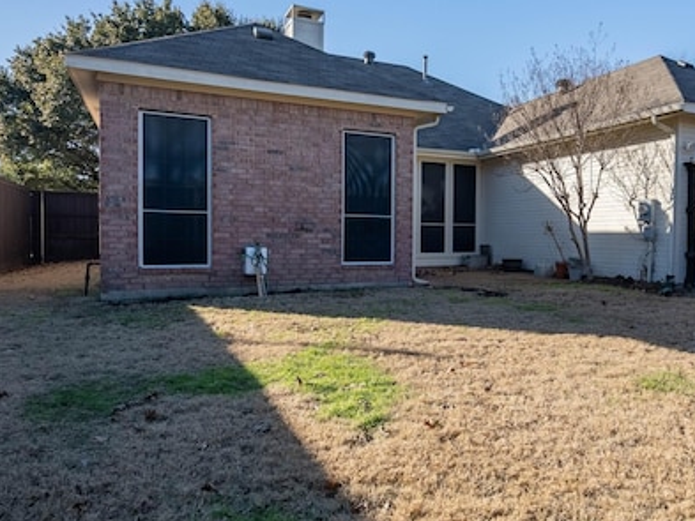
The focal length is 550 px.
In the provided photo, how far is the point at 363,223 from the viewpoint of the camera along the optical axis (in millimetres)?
9394

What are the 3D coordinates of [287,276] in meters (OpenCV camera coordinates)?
(-0.91, 0.25, 9.03)

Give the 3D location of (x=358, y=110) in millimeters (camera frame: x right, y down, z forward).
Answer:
(207, -2481, 9142)

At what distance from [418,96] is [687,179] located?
5232mm

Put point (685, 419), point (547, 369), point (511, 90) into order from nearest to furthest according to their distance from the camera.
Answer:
point (685, 419)
point (547, 369)
point (511, 90)

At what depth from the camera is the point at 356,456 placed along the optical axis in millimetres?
2790

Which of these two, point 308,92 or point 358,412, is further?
point 308,92

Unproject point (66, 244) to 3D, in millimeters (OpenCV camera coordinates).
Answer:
(-8209, -493, 17735)

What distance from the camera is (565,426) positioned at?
3045 millimetres

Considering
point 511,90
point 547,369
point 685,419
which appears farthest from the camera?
point 511,90

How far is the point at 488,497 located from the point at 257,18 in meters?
27.8

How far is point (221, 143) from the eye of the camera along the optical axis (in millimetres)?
8542

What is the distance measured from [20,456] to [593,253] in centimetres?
1105

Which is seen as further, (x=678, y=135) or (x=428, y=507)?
(x=678, y=135)

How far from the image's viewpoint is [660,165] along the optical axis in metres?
9.79

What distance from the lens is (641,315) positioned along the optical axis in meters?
6.69

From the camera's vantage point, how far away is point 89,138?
81.8ft

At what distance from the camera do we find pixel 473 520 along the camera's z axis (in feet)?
7.03

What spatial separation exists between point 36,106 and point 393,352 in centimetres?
2469

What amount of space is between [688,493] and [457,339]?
10.6 feet

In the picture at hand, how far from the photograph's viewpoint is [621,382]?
382 cm

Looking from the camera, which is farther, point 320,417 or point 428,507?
point 320,417

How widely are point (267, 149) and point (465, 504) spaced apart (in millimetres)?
7252
